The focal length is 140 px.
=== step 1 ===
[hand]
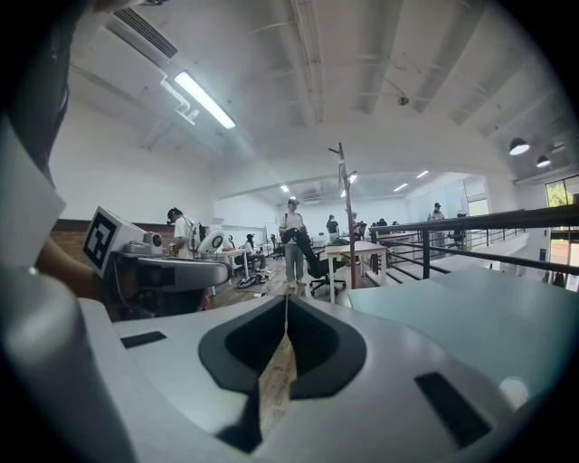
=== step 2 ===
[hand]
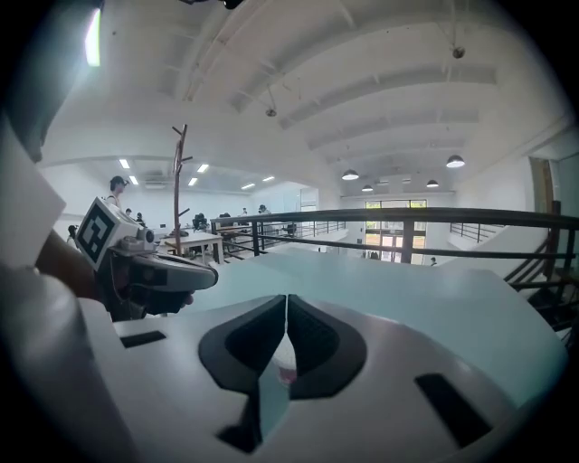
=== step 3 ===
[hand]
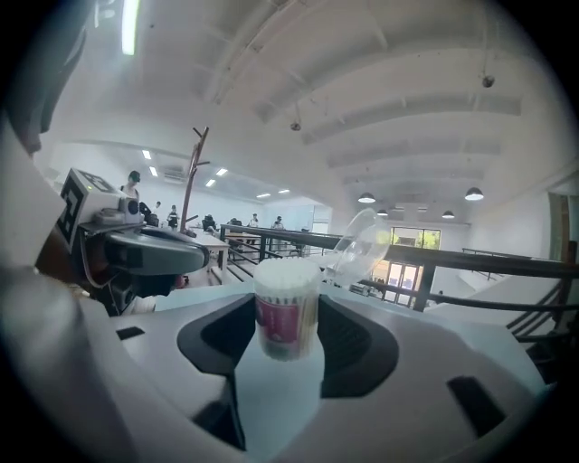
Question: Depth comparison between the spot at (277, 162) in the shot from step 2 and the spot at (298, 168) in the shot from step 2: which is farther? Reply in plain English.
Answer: Looks like the spot at (298, 168) in the shot from step 2.

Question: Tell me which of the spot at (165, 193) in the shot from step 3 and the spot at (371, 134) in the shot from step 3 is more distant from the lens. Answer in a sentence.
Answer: The spot at (165, 193) in the shot from step 3 is further.

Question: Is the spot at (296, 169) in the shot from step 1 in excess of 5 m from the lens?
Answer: no

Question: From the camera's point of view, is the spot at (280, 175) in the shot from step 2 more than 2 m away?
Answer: yes

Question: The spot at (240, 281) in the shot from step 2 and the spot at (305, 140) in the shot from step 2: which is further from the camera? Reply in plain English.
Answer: The spot at (305, 140) in the shot from step 2, by depth.

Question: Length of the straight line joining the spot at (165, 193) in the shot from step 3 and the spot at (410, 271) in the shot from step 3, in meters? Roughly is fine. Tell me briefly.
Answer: Best guess: 11.1 m.

